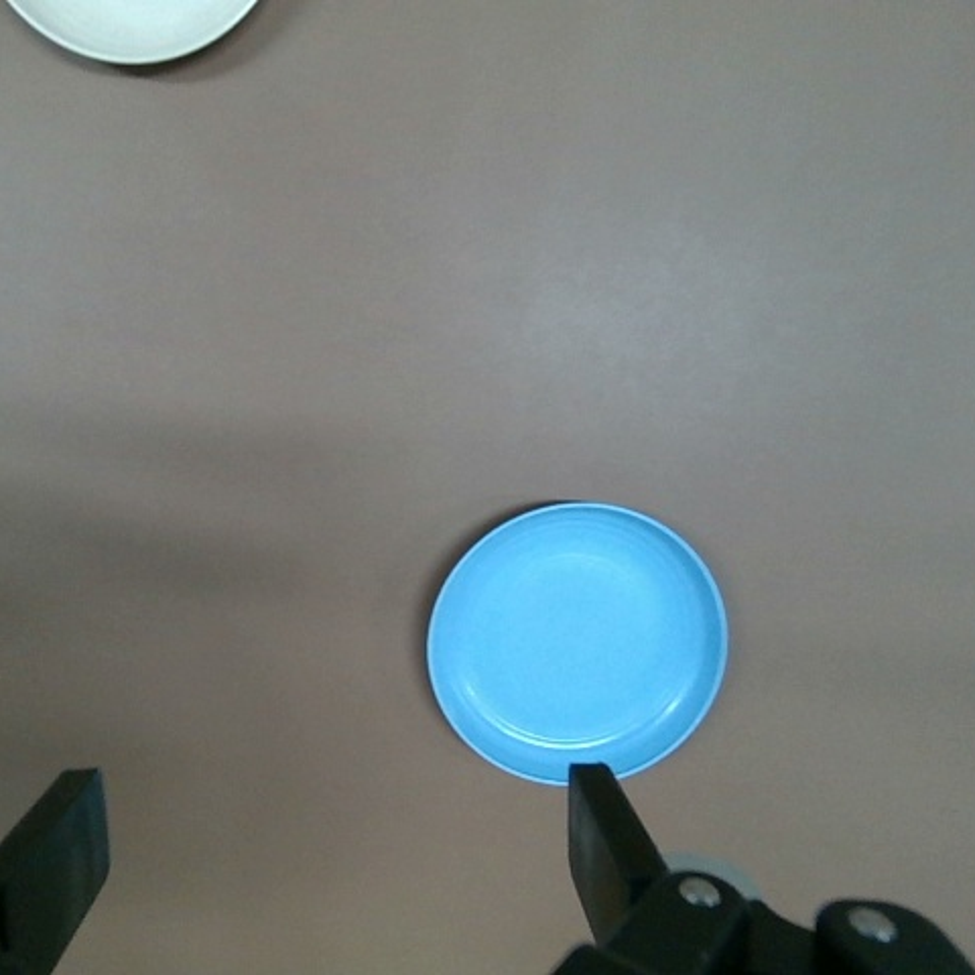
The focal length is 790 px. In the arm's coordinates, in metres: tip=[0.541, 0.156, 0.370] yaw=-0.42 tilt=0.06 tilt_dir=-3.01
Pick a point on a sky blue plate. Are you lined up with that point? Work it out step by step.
Sky blue plate: at (577, 640)
Where the gripper would land: (398, 497)
Error right in the picture ≈ 0.121 m
Error up in the picture ≈ -0.100 m
Picture right, in the arm's axes = (cos(yaw), sin(yaw)) = (cos(-0.42), sin(-0.42)) = (0.913, -0.408)
Picture up, in the arm's axes = (-sin(yaw), cos(yaw)) = (0.408, 0.913)
Move = error right * picture right + error up * picture up = 0.121 * (0.913, -0.408) + (-0.100) * (0.408, 0.913) = (0.070, -0.141) m
Goal = tip + move = (0.541, 0.156) + (0.070, -0.141) = (0.611, 0.015) m
Distance to move = sqrt(0.070^2 + (-0.141)^2) = 0.157 m
Lined up (within 0.02 m)? 0.157 >= 0.02, so no
